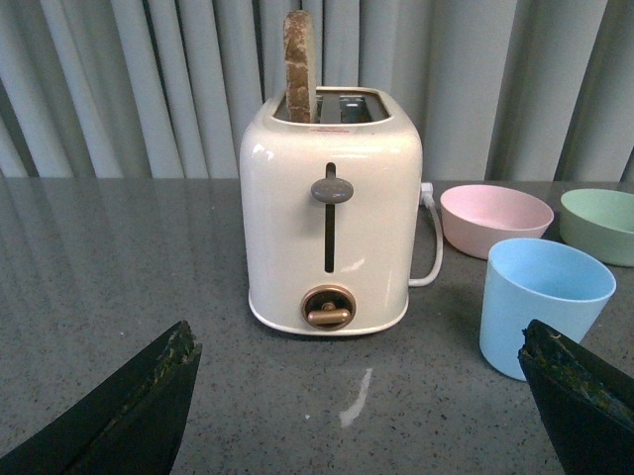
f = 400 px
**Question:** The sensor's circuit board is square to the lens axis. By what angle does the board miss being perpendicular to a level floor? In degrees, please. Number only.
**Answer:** 29

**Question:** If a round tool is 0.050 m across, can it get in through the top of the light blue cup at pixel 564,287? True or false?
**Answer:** true

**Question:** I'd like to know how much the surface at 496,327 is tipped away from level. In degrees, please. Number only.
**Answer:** 83

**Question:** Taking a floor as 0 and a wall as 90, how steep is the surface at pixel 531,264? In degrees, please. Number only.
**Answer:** 77

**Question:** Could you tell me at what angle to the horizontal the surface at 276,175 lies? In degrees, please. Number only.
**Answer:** 80

